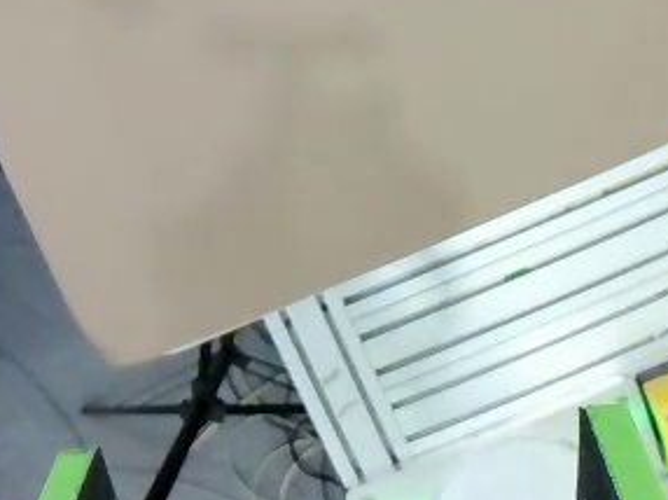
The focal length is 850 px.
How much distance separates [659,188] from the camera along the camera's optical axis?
59.4 centimetres

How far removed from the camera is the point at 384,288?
2.034ft

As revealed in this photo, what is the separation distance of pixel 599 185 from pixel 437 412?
209 millimetres

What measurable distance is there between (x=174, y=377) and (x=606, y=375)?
977 mm

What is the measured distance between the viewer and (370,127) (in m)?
0.45

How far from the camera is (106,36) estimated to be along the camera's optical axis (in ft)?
1.46

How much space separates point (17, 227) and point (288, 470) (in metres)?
0.65

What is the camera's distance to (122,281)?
47.9 centimetres

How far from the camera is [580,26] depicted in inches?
17.15

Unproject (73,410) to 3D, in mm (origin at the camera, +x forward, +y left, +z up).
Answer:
(1489, 476, -296)

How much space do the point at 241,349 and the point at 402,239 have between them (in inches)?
37.90

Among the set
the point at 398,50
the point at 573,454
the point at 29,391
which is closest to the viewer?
the point at 398,50

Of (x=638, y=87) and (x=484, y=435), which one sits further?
(x=484, y=435)

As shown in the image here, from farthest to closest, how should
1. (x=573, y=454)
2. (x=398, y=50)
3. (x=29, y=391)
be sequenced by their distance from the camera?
(x=29, y=391), (x=573, y=454), (x=398, y=50)

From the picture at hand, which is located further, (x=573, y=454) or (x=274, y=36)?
(x=573, y=454)

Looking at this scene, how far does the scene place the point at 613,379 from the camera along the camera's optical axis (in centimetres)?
62.9

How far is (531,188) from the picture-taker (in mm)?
458

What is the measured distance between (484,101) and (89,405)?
1.22m

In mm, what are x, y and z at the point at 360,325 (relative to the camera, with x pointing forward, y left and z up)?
(627, -20, -56)

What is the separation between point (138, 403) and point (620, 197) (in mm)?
1089

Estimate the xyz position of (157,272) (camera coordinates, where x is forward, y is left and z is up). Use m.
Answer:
(0.477, 0.100, -0.013)

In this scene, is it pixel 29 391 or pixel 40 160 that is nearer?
pixel 40 160

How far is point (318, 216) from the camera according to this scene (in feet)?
1.53
